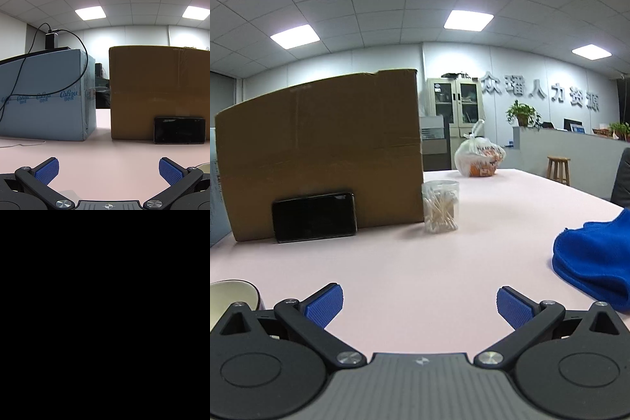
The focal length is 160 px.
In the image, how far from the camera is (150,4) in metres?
2.682

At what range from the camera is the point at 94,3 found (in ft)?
8.964

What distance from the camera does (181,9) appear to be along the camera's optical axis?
2650 mm

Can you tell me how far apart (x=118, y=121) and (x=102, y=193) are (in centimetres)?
27.3

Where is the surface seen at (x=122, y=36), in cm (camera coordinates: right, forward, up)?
(46.8, 400.7, 193.0)

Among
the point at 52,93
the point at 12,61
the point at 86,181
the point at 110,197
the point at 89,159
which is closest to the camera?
the point at 110,197

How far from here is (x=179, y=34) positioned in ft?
11.892

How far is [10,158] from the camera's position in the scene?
13.03 inches

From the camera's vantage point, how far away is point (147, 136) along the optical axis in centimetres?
45.8

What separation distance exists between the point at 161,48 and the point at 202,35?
172.56 inches

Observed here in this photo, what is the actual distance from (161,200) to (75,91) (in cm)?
42.4

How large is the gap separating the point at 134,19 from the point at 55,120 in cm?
389.1

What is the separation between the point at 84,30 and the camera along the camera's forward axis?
421.5 cm

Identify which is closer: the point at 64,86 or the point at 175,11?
the point at 64,86

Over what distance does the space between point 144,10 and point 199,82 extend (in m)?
3.418

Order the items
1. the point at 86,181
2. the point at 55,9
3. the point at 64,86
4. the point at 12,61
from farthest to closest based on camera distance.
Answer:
1. the point at 55,9
2. the point at 12,61
3. the point at 64,86
4. the point at 86,181

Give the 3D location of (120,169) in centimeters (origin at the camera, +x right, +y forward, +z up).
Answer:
(3.1, 29.5, -13.1)

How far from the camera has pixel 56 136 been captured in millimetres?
483

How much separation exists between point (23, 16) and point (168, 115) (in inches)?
147.17

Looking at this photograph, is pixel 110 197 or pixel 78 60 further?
pixel 78 60

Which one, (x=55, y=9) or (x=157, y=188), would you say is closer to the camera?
(x=157, y=188)

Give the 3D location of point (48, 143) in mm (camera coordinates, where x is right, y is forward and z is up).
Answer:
(-177, 450, -118)

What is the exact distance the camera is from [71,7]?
2808 millimetres
